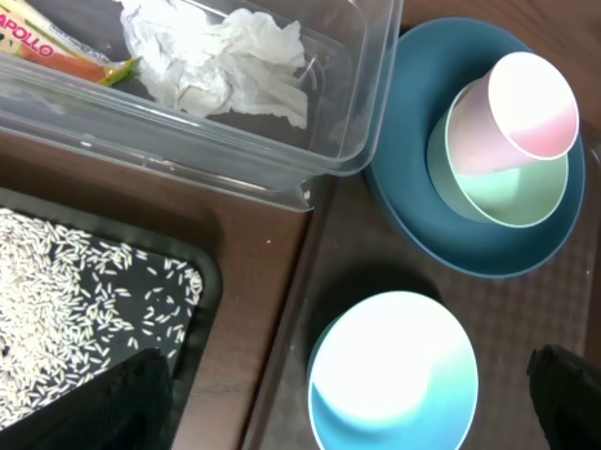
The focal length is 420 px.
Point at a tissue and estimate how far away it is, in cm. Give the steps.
Pixel: (222, 59)
Endpoints: (127, 43), (300, 79)
Size in pixels = √((300 - 127)² + (79 - 43)²) = 177 px
Physical size ≈ 11.0 cm
Depth = focal length · physical size / size in pixels = 420 · 11.0 / 177 = 26.1 cm
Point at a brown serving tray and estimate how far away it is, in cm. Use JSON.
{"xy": [577, 298], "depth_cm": 39.3}
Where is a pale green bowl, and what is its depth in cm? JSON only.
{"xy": [513, 188], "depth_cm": 35.2}
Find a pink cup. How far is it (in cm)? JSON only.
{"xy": [532, 105], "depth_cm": 29.8}
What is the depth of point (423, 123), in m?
0.346
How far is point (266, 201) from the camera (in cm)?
29.8
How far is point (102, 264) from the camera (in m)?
0.253
